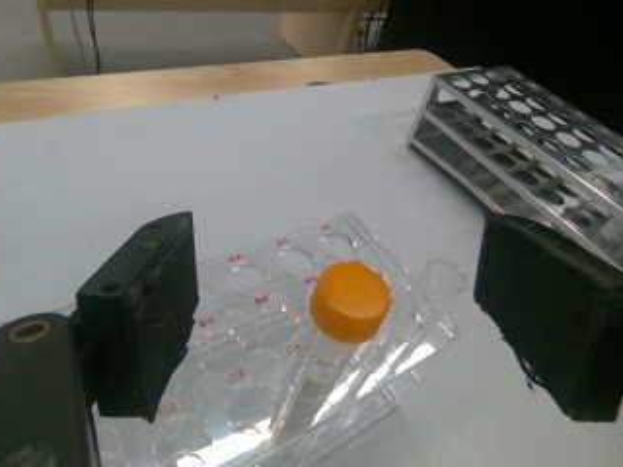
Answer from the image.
[request] Grasp planning: width of the orange cap @ (349, 296)?
[reply] about 1.9 cm
[request] Compute the depth of the metal rack @ (598, 170) in camera coordinates.
[reply] about 29.0 cm
